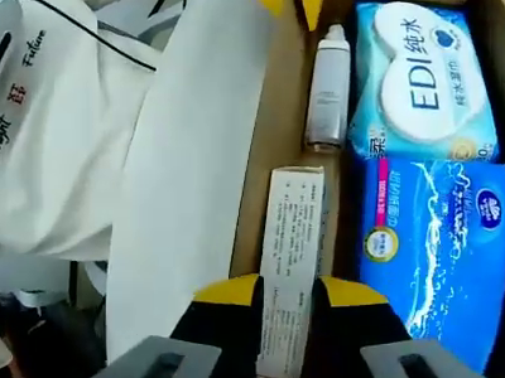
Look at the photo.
Can I get the width of the white bottle? In millimetres, please.

27mm.

depth check: the white bottle vs the blue pack at [423, 106], which is farther

The white bottle.

What's the distance between the white bottle at [327, 116] and the blue pack at [423, 106]? In millimetres, please.

67mm.

